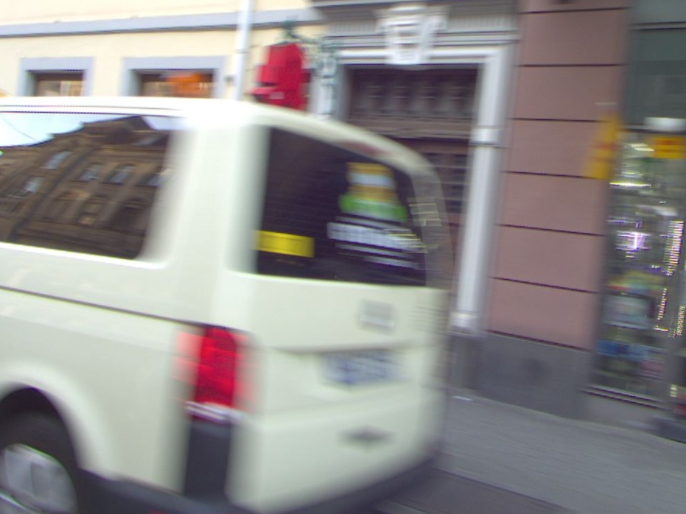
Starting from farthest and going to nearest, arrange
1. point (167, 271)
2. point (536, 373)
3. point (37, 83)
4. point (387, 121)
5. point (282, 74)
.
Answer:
point (37, 83) > point (387, 121) > point (282, 74) > point (536, 373) > point (167, 271)

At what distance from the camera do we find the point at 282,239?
2677 mm

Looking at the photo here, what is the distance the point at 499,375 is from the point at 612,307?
121cm

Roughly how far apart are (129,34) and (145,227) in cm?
832

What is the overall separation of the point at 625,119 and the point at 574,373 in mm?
2194

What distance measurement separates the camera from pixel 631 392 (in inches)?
247

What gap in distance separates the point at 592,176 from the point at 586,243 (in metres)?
0.66

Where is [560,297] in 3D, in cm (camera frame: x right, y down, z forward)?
(195, 35, 639)

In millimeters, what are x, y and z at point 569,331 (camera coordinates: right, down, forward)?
(2017, 635, 6343)

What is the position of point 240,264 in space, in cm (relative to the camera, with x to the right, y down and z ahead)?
(-35, 3, 253)

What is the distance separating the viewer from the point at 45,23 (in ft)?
36.8

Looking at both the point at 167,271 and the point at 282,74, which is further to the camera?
the point at 282,74

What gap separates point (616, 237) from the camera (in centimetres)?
631

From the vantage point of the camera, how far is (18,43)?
459 inches

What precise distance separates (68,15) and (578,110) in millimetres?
7996

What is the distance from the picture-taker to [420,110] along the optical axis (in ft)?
25.7

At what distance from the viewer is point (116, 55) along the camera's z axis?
1035 cm

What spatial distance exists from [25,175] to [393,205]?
5.15 feet

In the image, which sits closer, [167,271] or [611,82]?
[167,271]

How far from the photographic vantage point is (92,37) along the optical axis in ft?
35.0

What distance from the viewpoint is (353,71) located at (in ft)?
27.2

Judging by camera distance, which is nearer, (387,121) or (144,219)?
(144,219)

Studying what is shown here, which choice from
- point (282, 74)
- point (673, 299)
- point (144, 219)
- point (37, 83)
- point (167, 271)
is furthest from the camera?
point (37, 83)
